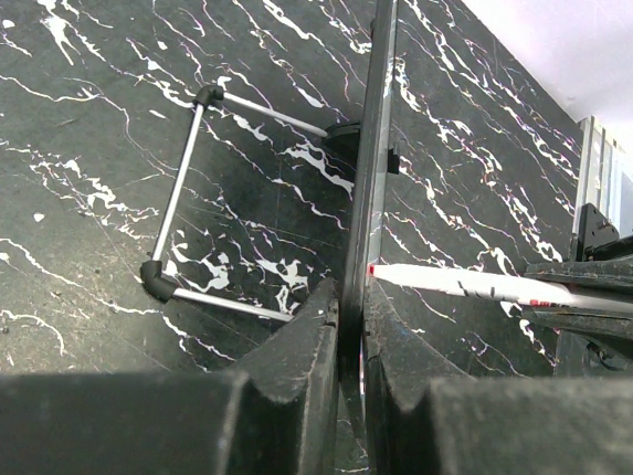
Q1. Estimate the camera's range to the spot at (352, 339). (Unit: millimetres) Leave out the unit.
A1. 120

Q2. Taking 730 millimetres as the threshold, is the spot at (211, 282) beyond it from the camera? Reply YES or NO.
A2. NO

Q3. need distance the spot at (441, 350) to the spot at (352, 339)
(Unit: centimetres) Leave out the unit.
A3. 28.2

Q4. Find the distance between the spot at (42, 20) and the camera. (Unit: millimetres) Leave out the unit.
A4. 309

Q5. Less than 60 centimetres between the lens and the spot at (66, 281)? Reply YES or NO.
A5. YES

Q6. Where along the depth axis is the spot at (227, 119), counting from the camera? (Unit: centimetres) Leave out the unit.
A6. 35.4

